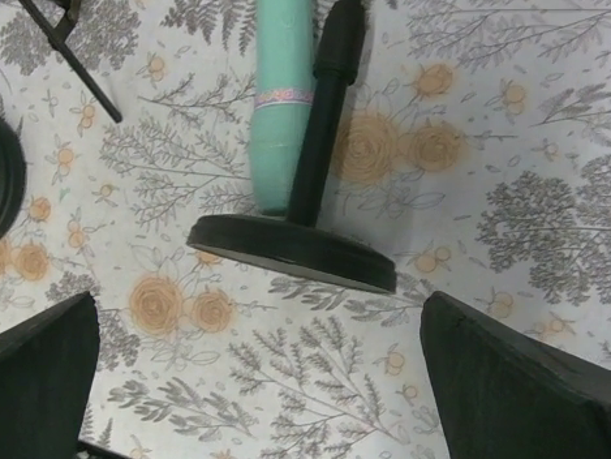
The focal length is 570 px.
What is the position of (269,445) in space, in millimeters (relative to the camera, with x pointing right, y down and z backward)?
(-24, 137, -356)

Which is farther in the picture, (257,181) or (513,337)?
(257,181)

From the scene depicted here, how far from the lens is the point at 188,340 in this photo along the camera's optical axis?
14.57 inches

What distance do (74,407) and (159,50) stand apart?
12.00 inches

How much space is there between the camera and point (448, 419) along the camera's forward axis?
0.426 feet

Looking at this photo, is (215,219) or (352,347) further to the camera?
(352,347)

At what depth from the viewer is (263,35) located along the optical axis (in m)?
0.33

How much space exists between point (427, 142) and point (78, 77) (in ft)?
0.81

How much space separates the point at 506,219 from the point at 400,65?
10.9 centimetres

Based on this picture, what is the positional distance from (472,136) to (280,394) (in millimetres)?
194

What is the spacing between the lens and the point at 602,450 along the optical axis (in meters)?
0.07

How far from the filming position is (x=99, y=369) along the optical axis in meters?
0.39

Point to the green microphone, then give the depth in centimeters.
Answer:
(279,60), 32.2 centimeters

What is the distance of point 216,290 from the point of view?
0.37 meters

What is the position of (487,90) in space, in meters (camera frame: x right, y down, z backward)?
(0.103, -0.079, -0.330)

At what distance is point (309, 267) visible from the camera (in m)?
0.24

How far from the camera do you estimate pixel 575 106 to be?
319mm

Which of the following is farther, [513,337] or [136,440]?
[136,440]
